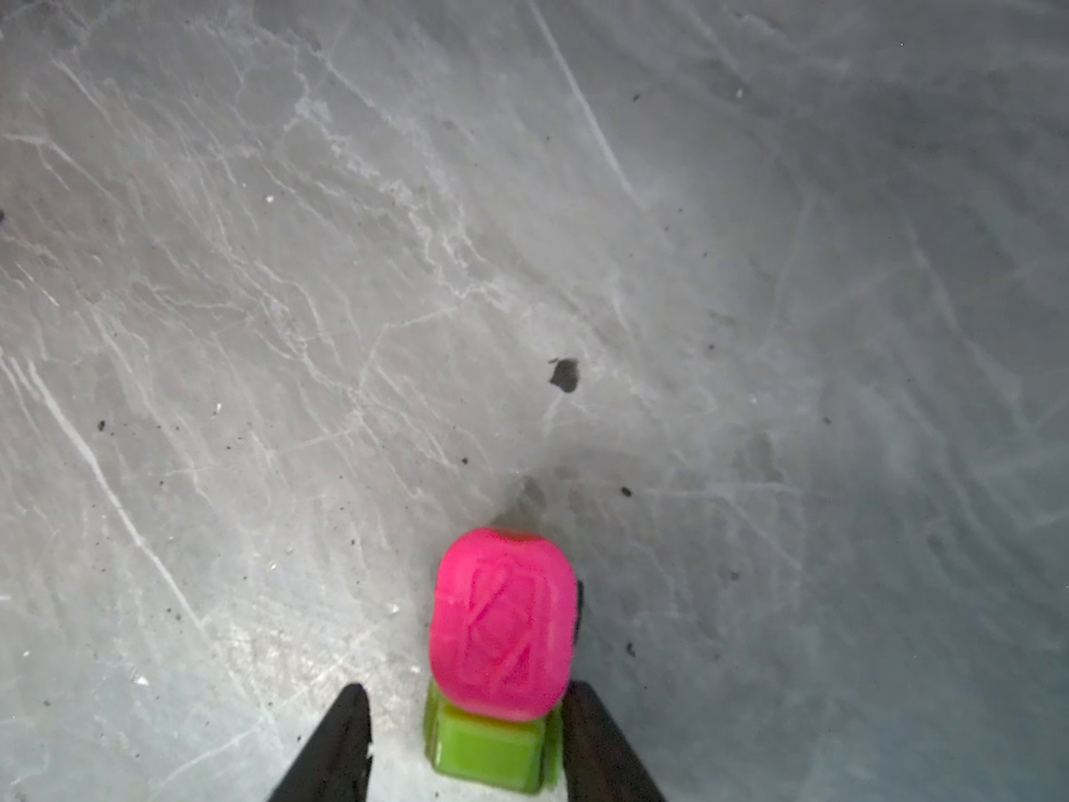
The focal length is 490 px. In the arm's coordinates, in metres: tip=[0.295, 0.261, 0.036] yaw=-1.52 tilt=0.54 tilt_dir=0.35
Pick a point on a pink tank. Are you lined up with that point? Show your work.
Pink tank: at (508, 594)
Going straight down, the gripper lands at: (459, 708)
Offset right in the picture ~ 0.010 m
Offset up in the picture ~ 0.023 m
Picture right, in the arm's axes = (cos(yaw), sin(yaw)) = (cos(-1.52), sin(-1.52)) = (0.051, -0.999)
Picture up, in the arm's axes = (-sin(yaw), cos(yaw)) = (0.999, 0.051)
Move = offset right * picture right + offset up * picture up = 0.010 * (0.051, -0.999) + 0.023 * (0.999, 0.051) = (0.023, -0.009) m
Target = tip + move = (0.295, 0.261) + (0.023, -0.009) = (0.318, 0.252) m
Distance to move = sqrt(0.023**2 + (-0.009)**2) = 0.025 m
Lined up (within 0.02 m)? 0.025 >= 0.02, so no
